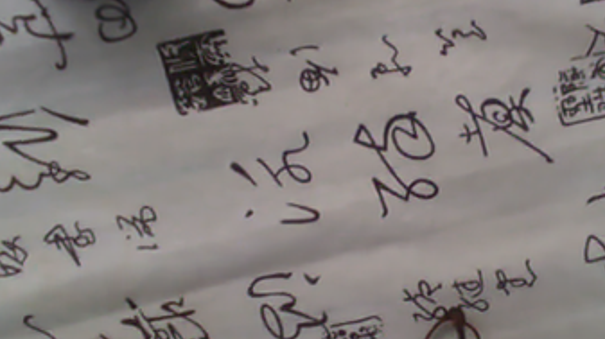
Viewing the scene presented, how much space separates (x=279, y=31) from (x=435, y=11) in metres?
0.07

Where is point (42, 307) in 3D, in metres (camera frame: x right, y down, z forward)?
(-0.111, 0.060, 0.366)

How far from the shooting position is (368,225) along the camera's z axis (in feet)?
1.15

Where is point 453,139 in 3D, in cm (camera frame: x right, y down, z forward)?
(6.4, -1.3, 34.2)

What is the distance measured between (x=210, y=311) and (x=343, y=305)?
58 millimetres

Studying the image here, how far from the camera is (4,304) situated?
36.7 centimetres

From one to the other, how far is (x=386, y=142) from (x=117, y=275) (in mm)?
130

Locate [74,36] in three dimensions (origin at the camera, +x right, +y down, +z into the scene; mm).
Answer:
(-92, -54, 351)

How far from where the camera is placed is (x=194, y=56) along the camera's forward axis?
0.35 m

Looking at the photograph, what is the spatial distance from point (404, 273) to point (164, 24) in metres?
0.15

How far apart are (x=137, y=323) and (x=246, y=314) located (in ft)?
0.16

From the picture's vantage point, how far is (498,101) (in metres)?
0.34

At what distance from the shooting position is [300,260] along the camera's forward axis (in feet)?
1.16

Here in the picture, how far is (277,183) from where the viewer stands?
1.153 ft

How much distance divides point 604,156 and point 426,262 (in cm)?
8.9

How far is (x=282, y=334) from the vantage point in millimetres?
359

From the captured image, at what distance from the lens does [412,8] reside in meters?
0.34

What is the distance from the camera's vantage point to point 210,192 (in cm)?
35.4
